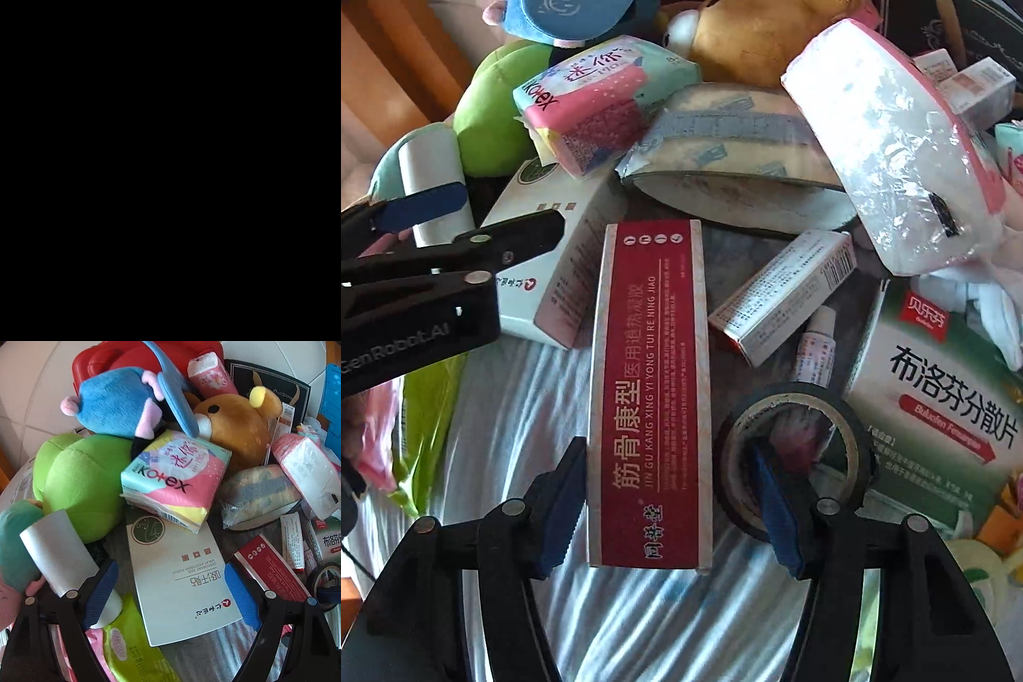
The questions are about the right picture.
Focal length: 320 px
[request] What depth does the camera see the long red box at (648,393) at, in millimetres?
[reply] ~100 mm
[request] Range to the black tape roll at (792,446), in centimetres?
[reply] ~9.7 cm
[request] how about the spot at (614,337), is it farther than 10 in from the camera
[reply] no
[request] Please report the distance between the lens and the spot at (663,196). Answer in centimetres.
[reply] ~14.4 cm
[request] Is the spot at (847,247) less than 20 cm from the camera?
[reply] yes
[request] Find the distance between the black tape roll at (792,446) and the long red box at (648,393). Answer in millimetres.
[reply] ~50 mm
